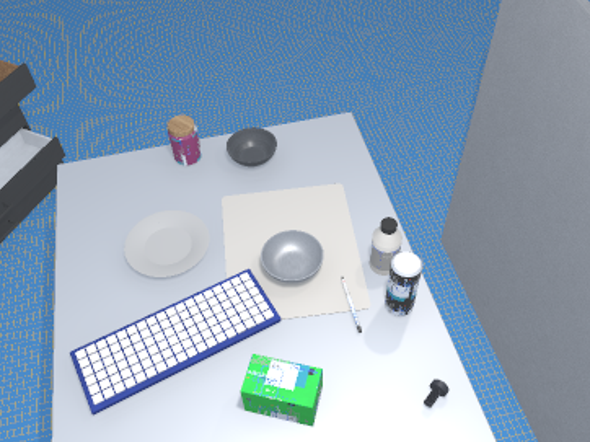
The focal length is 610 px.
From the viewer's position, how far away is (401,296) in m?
1.050

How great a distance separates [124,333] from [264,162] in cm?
48.3

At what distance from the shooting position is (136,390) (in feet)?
3.325

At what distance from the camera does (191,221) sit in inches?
49.37

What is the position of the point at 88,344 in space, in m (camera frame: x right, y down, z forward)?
(-0.367, 0.221, 1.071)

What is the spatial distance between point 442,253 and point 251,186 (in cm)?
87.8

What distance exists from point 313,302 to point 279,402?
0.794 ft

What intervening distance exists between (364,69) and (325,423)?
1910mm

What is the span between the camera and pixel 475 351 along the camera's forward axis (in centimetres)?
173.8

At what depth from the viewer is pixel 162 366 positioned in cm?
103.6

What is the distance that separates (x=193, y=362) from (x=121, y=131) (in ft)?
5.149

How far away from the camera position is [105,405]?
99.8 centimetres

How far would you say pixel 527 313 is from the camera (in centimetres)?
149.6

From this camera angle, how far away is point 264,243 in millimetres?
1176

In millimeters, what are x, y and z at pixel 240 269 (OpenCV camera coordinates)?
(-107, 96, 1183)

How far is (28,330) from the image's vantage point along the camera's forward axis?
6.016ft

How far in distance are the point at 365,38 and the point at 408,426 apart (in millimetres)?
2121

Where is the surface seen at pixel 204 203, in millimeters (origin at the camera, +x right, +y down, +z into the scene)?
(-194, -38, 1302)
